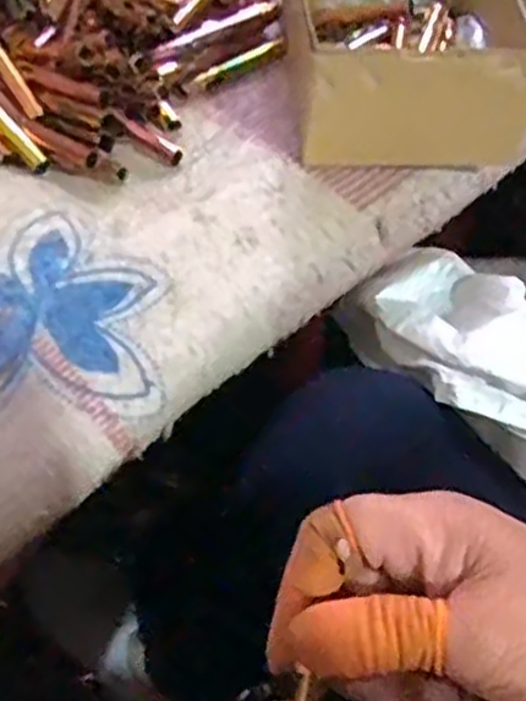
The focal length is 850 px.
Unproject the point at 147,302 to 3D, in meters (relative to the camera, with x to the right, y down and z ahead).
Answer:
(-0.058, -0.024, 0.429)

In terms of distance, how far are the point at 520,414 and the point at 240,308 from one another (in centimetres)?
14.8

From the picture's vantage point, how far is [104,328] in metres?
0.417

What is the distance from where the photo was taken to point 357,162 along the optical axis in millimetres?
509

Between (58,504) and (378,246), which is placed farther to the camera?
(378,246)

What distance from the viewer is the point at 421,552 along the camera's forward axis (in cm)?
24.9

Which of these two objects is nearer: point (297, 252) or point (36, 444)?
point (36, 444)

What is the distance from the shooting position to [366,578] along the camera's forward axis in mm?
266

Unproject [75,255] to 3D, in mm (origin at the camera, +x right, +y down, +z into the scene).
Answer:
(-95, -48, 434)

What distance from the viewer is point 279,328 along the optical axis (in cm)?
45.1

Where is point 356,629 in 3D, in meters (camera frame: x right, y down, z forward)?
(0.027, 0.081, 0.240)

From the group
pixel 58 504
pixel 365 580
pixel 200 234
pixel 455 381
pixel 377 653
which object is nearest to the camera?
pixel 377 653

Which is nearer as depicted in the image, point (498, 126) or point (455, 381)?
point (455, 381)

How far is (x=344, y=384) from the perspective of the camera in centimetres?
69.7

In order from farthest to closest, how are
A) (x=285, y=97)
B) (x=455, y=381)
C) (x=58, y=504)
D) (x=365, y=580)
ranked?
1. (x=285, y=97)
2. (x=455, y=381)
3. (x=58, y=504)
4. (x=365, y=580)

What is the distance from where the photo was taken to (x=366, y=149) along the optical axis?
50.7cm

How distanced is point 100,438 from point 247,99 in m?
0.257

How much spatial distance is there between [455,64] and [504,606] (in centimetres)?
32.5

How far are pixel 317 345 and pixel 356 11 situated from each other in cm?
25.3

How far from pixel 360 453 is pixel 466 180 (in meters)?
0.256

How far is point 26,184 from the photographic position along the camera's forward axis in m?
0.474

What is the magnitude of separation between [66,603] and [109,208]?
0.437m

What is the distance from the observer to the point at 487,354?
410 mm
